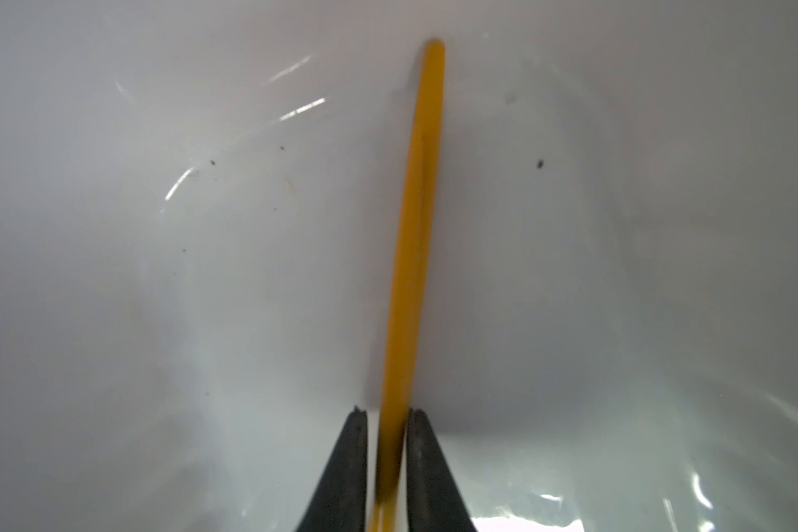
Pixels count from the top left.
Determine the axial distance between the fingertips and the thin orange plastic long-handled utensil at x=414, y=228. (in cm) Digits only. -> 2.0
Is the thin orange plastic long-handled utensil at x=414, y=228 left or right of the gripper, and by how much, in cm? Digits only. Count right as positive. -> 0.8
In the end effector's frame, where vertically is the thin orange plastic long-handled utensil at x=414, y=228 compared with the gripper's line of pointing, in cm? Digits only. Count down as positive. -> -4.6
